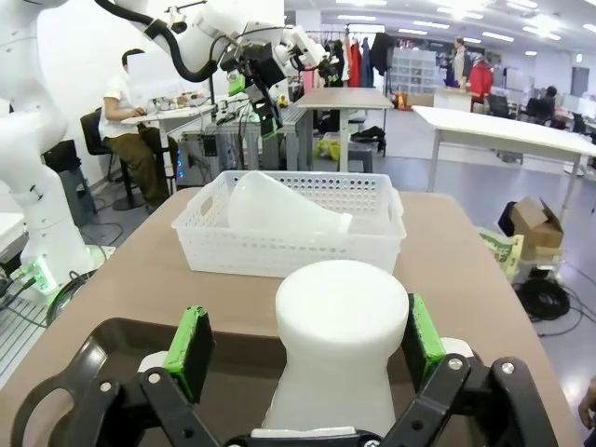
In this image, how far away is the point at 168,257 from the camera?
0.479m

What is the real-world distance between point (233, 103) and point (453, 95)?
3848 mm

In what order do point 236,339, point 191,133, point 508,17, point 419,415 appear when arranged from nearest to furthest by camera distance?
point 419,415, point 236,339, point 191,133, point 508,17

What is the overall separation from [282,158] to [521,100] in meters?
4.801

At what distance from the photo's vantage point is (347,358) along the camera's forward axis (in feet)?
0.337

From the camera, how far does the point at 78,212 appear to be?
7.685 ft

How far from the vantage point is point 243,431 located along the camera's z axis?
0.239 m

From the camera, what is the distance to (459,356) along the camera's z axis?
0.303 feet

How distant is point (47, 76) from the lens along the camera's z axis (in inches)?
81.42

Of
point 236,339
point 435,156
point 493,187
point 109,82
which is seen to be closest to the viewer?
point 236,339

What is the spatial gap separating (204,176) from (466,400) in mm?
3175

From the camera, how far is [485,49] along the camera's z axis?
4.575 meters

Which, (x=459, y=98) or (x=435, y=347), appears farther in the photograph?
(x=459, y=98)

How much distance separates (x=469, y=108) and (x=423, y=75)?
101.0cm

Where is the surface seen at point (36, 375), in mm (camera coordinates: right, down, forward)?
(-291, 159, 267)

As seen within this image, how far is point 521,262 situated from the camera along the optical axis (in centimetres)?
160.8

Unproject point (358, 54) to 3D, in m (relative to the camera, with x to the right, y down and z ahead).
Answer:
(0.721, -2.130, 3.626)

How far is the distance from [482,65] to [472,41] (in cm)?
49.0

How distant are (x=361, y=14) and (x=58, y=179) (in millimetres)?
5688

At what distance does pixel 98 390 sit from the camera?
8.2cm

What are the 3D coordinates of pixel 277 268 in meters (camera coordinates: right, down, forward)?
(-0.027, 0.046, 0.419)

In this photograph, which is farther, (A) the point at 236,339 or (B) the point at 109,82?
(B) the point at 109,82

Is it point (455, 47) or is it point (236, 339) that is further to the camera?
point (455, 47)
